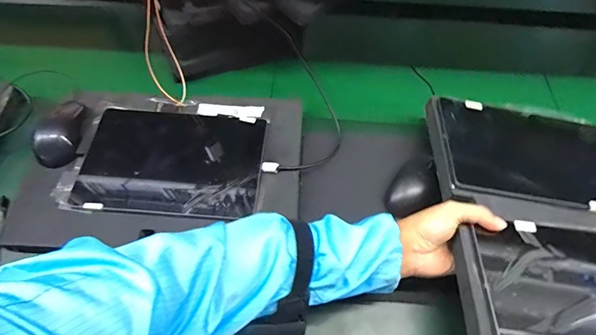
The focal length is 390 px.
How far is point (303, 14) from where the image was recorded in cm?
55.8

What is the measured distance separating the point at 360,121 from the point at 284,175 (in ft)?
0.558

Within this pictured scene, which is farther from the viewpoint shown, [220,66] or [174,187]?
[220,66]

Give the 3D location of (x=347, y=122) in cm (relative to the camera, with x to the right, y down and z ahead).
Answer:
(8.0, -7.4, 62.9)

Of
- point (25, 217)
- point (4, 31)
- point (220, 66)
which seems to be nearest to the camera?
point (25, 217)

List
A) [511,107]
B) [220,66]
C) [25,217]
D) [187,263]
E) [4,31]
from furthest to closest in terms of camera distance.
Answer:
[4,31], [220,66], [511,107], [25,217], [187,263]

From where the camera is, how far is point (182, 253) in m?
0.338

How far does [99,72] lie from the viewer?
2.140 ft

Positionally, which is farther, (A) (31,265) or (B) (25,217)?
(B) (25,217)

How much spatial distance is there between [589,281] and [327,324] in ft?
0.957

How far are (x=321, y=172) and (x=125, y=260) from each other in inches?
15.04

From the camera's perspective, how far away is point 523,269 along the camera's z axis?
0.412m

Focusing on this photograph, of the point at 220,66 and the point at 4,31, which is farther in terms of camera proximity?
the point at 4,31

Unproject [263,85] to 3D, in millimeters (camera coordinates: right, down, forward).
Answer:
(-61, -144, 676)

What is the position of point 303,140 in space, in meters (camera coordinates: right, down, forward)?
(0.008, -0.042, 0.590)

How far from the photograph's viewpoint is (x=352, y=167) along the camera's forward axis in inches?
24.97

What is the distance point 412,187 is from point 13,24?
807 millimetres

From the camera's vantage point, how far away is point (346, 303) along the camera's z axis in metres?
0.488

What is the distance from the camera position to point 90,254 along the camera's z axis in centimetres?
30.0

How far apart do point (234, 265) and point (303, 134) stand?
284 millimetres

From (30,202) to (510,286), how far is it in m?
0.592

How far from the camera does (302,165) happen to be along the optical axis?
21.95 inches

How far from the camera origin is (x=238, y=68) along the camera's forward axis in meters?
0.693
